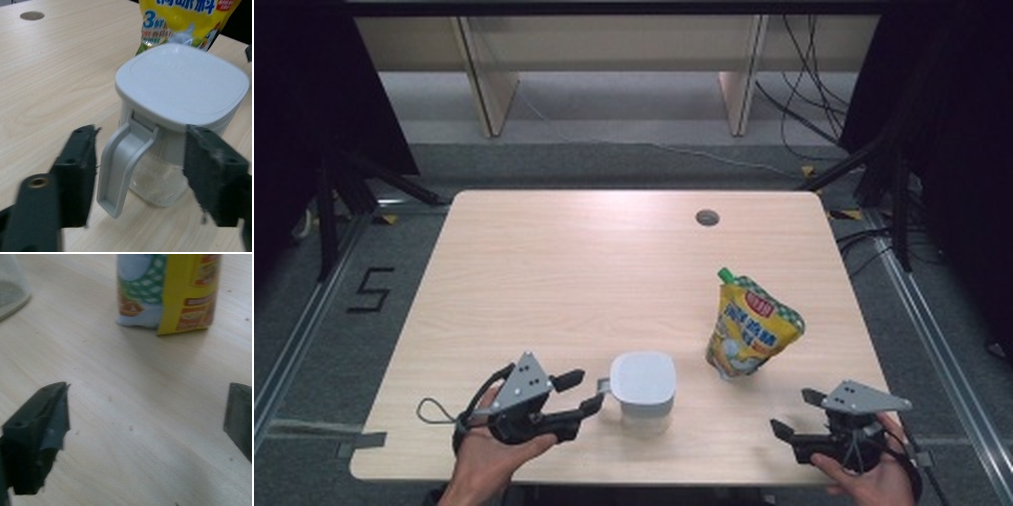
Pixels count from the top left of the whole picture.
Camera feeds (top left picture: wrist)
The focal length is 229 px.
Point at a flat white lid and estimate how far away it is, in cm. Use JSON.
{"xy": [184, 79], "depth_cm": 15.2}
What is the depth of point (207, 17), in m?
0.261
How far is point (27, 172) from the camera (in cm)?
22.0
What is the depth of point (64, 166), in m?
0.074
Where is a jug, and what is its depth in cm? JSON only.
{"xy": [173, 126], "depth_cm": 12.7}
